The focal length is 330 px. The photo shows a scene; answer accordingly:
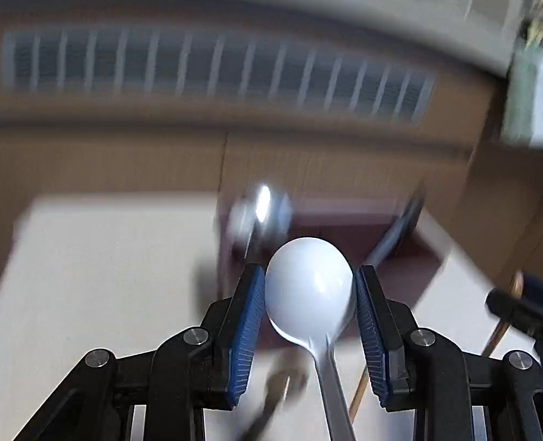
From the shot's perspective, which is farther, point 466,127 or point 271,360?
point 466,127

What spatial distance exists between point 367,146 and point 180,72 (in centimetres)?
28.6

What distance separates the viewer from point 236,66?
1.169ft

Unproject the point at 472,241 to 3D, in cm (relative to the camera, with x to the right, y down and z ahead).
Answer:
(47.4, 6.0, 69.1)

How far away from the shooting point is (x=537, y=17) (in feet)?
2.25

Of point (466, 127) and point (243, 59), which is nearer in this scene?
point (243, 59)

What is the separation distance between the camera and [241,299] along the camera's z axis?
10.1 cm

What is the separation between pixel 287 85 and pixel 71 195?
1.063 feet

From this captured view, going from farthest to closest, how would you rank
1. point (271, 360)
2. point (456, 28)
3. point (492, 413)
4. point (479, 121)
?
point (479, 121) > point (456, 28) > point (271, 360) > point (492, 413)

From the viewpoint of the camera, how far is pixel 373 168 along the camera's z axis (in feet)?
1.62

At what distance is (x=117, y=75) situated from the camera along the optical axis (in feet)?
1.07

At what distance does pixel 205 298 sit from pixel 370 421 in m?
0.19

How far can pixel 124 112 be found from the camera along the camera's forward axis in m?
0.36

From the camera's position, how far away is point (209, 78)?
1.172 feet

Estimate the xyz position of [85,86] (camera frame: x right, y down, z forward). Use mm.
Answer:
(-222, -147, 323)

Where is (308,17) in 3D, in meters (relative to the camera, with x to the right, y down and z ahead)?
(0.038, -0.238, 0.338)

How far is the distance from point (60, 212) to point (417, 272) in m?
0.42

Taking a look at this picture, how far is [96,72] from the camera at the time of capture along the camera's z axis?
0.32 metres

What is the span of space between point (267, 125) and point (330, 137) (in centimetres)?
9.4

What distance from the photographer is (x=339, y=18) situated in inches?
13.61

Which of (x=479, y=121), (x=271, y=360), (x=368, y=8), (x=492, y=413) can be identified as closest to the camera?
(x=492, y=413)

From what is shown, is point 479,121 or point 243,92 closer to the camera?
point 243,92

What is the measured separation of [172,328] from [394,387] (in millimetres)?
258
